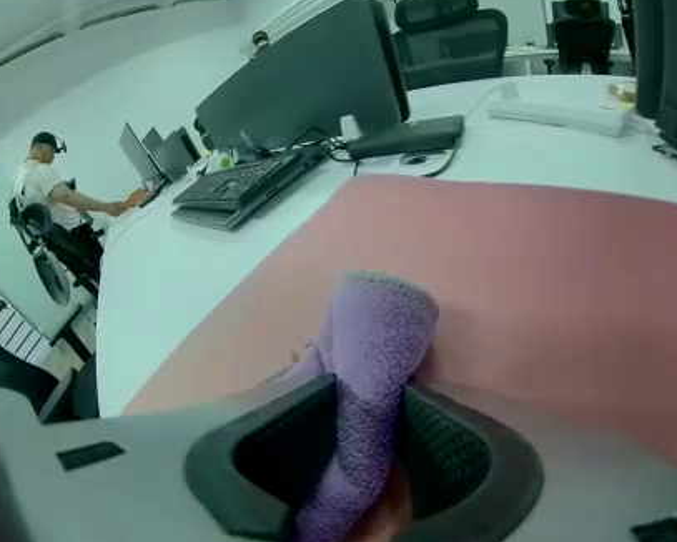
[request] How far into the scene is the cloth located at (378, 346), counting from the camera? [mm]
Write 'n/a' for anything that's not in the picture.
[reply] 96 millimetres
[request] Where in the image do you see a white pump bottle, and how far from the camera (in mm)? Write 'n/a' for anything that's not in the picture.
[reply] n/a
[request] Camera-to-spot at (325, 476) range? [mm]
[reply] 88 millimetres
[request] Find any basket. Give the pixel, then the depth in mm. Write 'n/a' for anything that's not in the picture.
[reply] n/a
